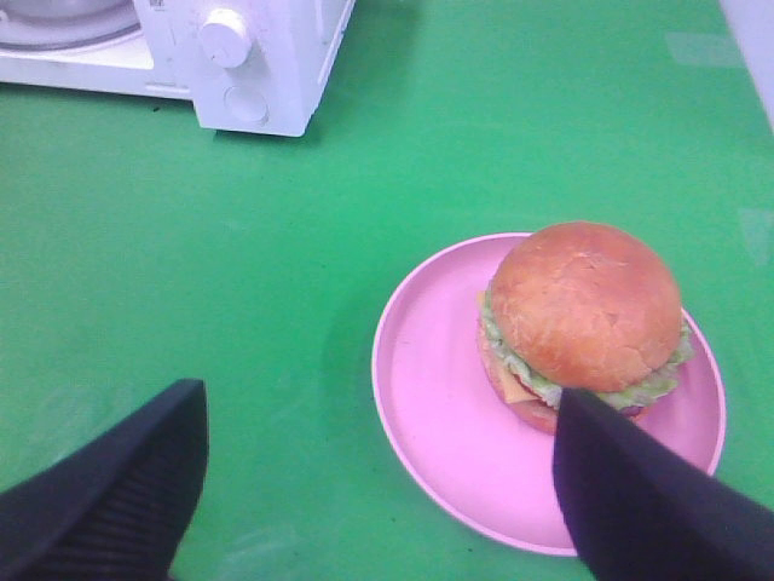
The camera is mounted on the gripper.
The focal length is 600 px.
How far across, left or right, is the burger at pixel x=583, y=320 from the jaws? Answer in inches. No need to be exact.
4 inches right.
Do we move right or left to line up with the pink plate at pixel x=448, y=413?
Right.
find the forward offset of the burger at pixel x=583, y=320 from the fingertips along the gripper's axis
Answer in inches. No need to be exact.
6 inches.
